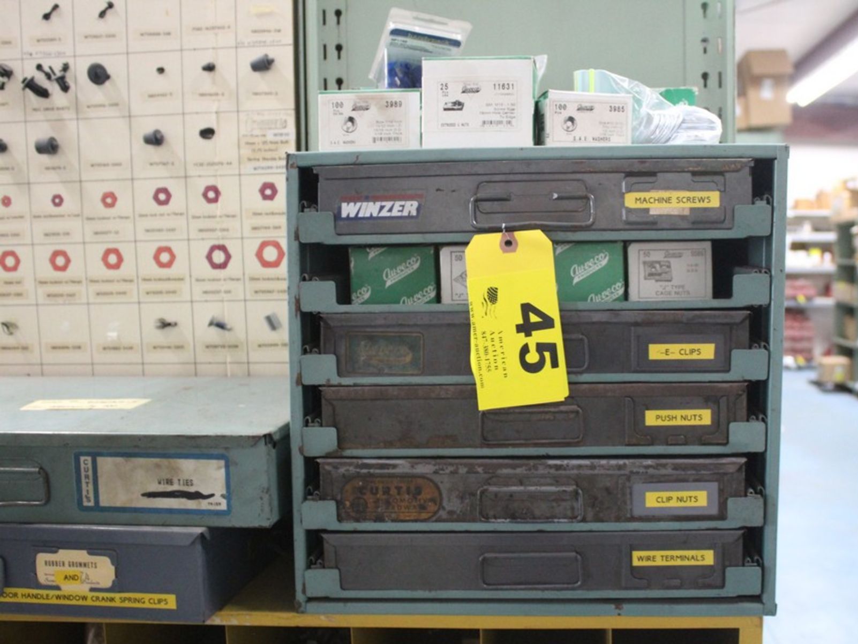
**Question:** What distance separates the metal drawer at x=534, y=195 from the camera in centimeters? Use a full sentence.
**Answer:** Along the camera's viewing axis, the metal drawer at x=534, y=195 is 82.8cm out.

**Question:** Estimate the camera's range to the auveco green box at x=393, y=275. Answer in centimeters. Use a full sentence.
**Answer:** The camera sees the auveco green box at x=393, y=275 at a depth of 85.9cm.

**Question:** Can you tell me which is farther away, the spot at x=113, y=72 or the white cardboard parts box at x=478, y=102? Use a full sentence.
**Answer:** Of the spot at x=113, y=72 and the white cardboard parts box at x=478, y=102, the camera is farther from the spot at x=113, y=72.

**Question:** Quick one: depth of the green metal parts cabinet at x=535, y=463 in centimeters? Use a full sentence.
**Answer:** The green metal parts cabinet at x=535, y=463 appears at a camera distance of 84.6cm.

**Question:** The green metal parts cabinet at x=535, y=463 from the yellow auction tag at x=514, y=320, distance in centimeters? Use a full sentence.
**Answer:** In the real scene, the green metal parts cabinet at x=535, y=463 and the yellow auction tag at x=514, y=320 are separated by 13.7cm, point to point.

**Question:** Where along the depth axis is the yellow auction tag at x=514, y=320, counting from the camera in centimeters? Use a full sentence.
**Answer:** In camera coordinates, the yellow auction tag at x=514, y=320 has a depth of 82.3cm.

